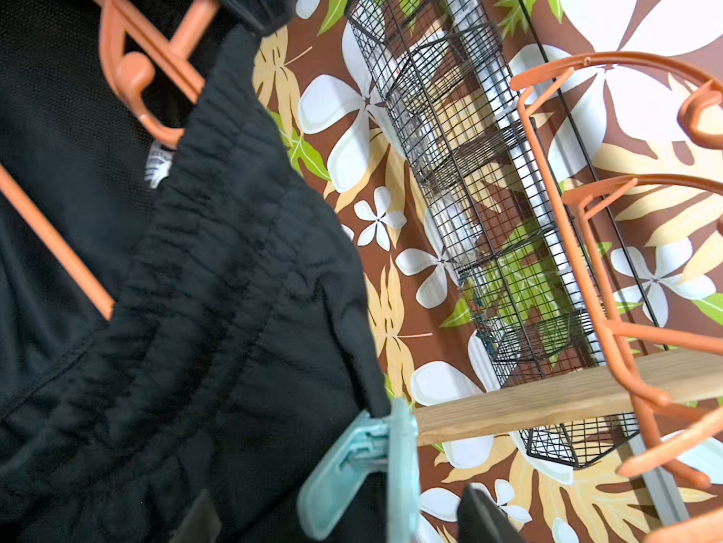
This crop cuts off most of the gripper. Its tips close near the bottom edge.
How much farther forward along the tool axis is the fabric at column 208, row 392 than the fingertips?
2.8 cm
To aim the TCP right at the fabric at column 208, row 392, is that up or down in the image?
Up
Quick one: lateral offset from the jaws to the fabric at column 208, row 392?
4.3 cm to the left
